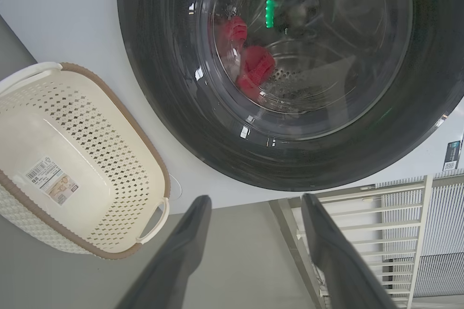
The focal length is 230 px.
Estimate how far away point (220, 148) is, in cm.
42.7
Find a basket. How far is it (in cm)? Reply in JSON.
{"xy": [56, 158], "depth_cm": 43.4}
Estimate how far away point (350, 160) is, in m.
0.407
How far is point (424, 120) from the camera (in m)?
0.340
